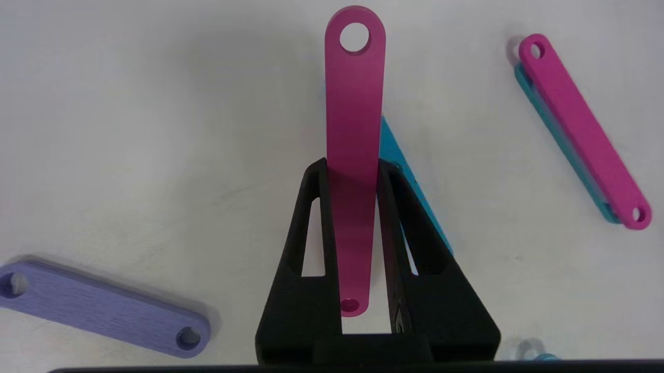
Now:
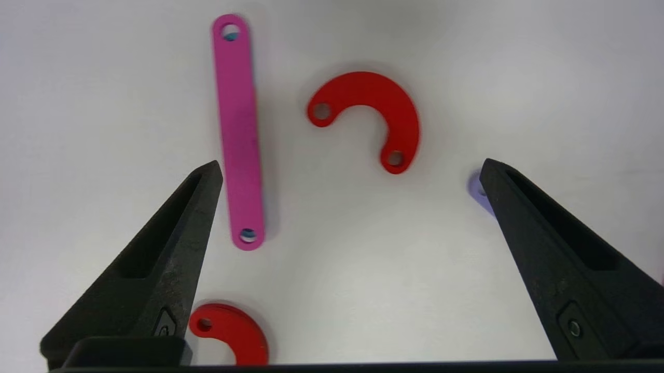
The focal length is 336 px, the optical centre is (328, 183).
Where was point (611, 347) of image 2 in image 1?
on the gripper
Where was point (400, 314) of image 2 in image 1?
out of view
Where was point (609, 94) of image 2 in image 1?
[161, 109]
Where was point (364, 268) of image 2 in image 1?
out of view
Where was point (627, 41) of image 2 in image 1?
[156, 45]
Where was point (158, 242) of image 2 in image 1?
on the gripper
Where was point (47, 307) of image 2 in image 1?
out of view
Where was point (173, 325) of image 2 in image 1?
on the gripper
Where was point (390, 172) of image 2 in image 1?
out of view
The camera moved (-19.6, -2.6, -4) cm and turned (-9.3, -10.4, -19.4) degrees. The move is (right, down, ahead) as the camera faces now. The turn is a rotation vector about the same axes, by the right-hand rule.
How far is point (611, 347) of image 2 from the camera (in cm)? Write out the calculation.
Match in image 1: it moves with the camera, so can't triangulate
Depth ≈ 6.7 cm
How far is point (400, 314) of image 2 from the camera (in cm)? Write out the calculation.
Match in image 1: out of view, so can't triangulate
Depth ≈ 21.4 cm
